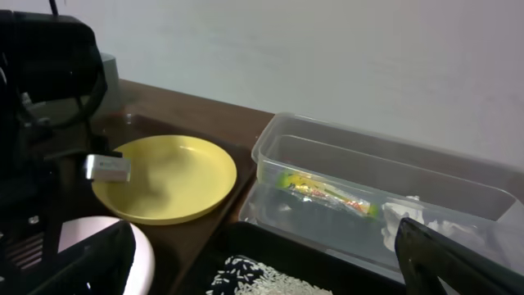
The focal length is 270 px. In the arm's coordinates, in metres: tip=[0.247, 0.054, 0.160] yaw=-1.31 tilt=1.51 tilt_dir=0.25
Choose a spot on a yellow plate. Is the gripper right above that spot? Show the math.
Yellow plate: at (182, 180)
Spot straight below the gripper: below the picture
Error right in the picture ≈ -0.094 m
Error up in the picture ≈ 0.237 m
Picture right, in the arm's axes = (cos(yaw), sin(yaw)) = (cos(-1.31), sin(-1.31)) = (0.258, -0.966)
Picture up, in the arm's axes = (-sin(yaw), cos(yaw)) = (0.966, 0.258)
Move = error right × picture right + error up × picture up = -0.094 × (0.258, -0.966) + 0.237 × (0.966, 0.258) = (0.205, 0.152) m
Target = tip + move = (0.247, 0.054) + (0.205, 0.152) = (0.452, 0.206) m
Distance to move = √(0.205² + 0.152²) = 0.255 m
Lined up (within 0.02 m)? 0.255 ≥ 0.02, so no
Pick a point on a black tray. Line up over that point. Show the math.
Black tray: at (242, 238)
Spot straight below the gripper: below the picture
Error right in the picture ≈ -0.004 m
Error up in the picture ≈ 0.137 m
Picture right, in the arm's axes = (cos(yaw), sin(yaw)) = (cos(-1.31), sin(-1.31)) = (0.258, -0.966)
Picture up, in the arm's axes = (-sin(yaw), cos(yaw)) = (0.966, 0.258)
Move = error right × picture right + error up × picture up = -0.004 × (0.258, -0.966) + 0.137 × (0.966, 0.258) = (0.131, 0.039) m
Target = tip + move = (0.247, 0.054) + (0.131, 0.039) = (0.378, 0.093) m
Distance to move = √(0.131² + 0.039²) = 0.137 m
Lined up before moving (within 0.02 m)? 0.137 ≥ 0.02, so no
